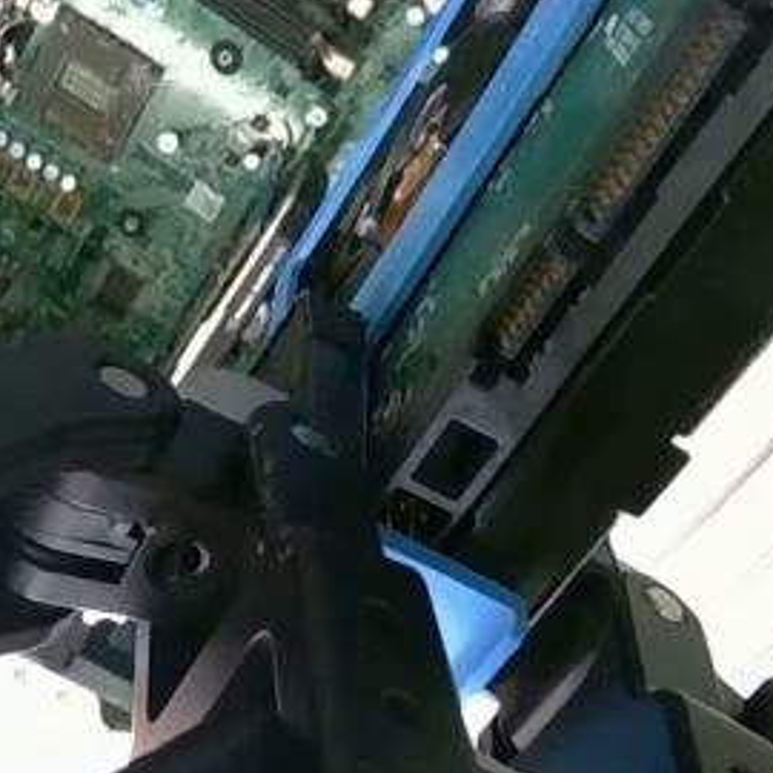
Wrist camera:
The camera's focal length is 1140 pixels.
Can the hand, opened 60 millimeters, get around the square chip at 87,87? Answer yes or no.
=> yes
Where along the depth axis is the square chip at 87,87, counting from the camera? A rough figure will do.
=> Estimated at 42 centimeters.
